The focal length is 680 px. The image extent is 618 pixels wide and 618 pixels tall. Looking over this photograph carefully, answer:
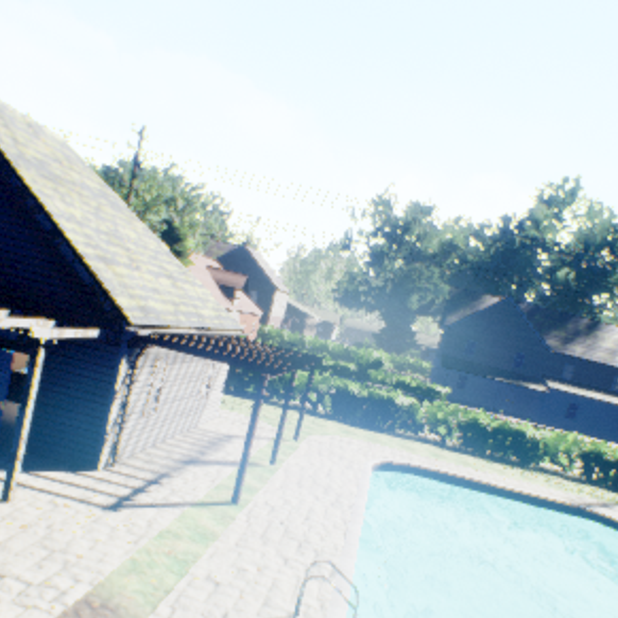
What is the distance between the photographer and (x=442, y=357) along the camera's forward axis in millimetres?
66860

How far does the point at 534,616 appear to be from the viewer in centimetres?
1950

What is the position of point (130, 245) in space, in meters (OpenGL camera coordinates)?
(-4.85, 1.60, -19.32)

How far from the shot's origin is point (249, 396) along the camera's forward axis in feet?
110

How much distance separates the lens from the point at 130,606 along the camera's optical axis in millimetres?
9273

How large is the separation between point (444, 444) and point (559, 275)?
158 ft

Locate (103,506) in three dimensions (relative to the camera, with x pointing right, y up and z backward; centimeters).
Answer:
(-396, -391, -1303)

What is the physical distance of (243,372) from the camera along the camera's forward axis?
33791mm

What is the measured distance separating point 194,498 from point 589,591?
1663 cm

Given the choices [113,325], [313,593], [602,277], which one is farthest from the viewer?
[602,277]

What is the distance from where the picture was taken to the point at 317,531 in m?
14.4

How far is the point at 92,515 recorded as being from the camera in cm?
1244

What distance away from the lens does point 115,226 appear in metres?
19.3

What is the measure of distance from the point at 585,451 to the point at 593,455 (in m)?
0.44

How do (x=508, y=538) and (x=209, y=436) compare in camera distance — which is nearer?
(x=209, y=436)

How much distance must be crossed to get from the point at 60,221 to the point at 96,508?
6.32 meters

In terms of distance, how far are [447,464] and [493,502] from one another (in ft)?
9.31

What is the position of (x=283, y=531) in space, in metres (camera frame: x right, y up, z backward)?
(-0.50, -4.75, -13.87)

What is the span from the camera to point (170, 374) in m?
18.9

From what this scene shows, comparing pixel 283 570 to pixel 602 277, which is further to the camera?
pixel 602 277

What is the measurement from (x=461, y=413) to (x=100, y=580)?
25.2 m

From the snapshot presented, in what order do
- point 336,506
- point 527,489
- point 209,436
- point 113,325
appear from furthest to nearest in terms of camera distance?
point 527,489, point 209,436, point 336,506, point 113,325

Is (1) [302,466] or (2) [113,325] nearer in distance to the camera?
(2) [113,325]
